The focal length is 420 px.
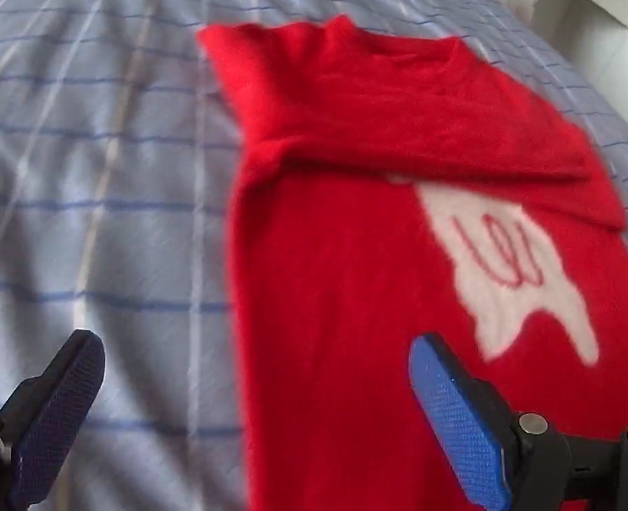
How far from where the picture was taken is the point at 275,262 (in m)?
0.183

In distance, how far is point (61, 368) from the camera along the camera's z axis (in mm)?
83

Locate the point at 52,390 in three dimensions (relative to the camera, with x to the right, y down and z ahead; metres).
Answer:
(-0.055, 0.031, 0.076)

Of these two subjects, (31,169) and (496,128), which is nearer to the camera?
(31,169)

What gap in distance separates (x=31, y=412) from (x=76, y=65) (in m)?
0.247

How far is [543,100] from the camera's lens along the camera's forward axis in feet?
1.295

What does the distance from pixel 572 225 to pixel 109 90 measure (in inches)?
13.54

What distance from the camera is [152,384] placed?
0.471ft

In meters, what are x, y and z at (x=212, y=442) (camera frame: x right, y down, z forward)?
(-0.035, 0.069, 0.140)

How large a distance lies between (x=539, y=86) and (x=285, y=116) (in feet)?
1.304

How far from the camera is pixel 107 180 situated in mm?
187

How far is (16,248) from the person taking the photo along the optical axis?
15.2cm

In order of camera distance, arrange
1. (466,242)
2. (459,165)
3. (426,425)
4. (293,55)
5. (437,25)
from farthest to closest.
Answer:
(437,25) → (293,55) → (459,165) → (466,242) → (426,425)

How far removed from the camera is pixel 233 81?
23.6 centimetres

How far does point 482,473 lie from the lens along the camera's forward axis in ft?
0.239

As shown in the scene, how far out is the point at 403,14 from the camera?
1.425 ft

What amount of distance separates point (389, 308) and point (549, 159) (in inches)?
9.03

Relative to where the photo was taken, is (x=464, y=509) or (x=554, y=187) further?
(x=554, y=187)

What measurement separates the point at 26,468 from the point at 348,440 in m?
0.115

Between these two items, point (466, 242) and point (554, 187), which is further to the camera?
point (554, 187)

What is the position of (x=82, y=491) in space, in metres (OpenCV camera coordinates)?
(-0.076, 0.084, 0.113)

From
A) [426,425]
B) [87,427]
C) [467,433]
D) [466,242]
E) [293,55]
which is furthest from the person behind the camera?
[293,55]
